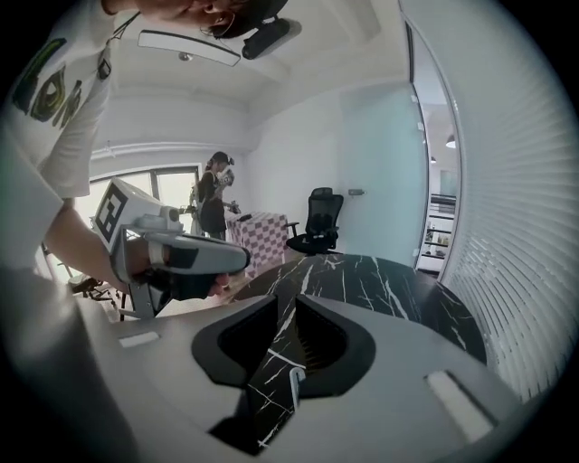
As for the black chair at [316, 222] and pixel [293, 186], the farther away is pixel [293, 186].
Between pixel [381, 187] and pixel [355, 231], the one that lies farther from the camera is pixel [355, 231].
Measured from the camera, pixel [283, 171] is 2.25 m away.
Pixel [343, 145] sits 1.52 m from the camera.
